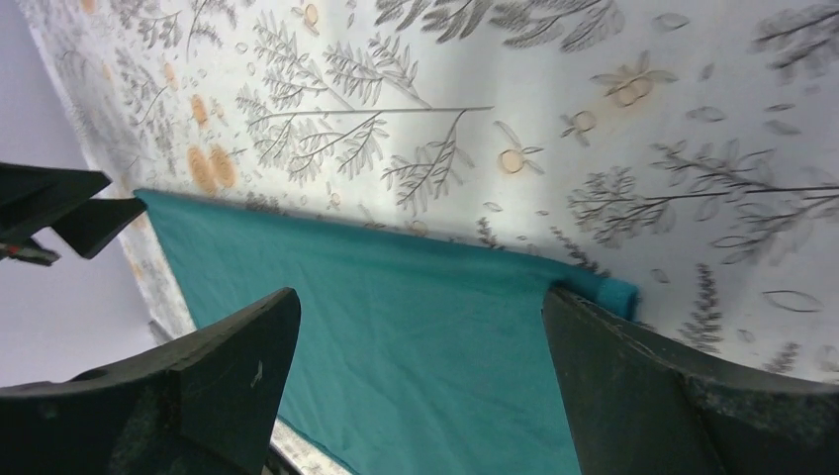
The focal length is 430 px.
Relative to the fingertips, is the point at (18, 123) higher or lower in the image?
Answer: Higher.
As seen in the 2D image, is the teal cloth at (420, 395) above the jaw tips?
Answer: No.
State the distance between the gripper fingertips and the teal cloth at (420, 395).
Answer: Around 107 mm.
